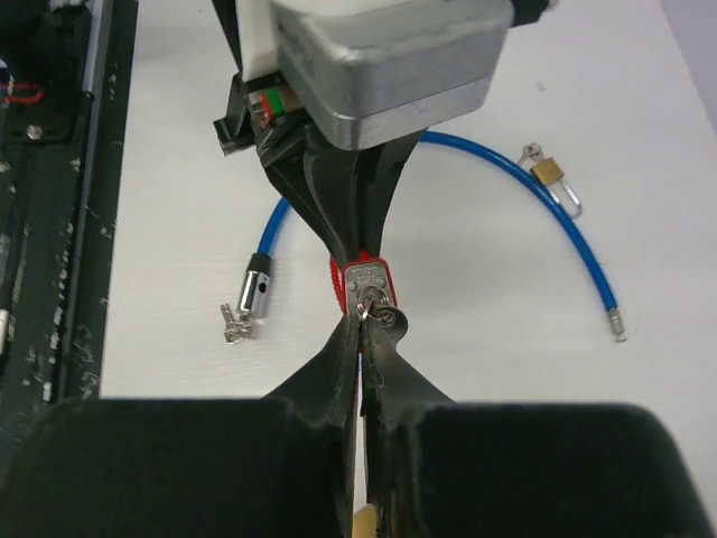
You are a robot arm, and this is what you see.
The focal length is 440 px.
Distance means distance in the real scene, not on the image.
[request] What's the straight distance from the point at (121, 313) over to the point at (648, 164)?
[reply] 59.8 centimeters
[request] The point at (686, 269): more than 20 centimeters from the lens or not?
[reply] yes
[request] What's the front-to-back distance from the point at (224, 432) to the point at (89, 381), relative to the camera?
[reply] 38.0 centimeters
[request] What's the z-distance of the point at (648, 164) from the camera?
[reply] 50.9 centimeters
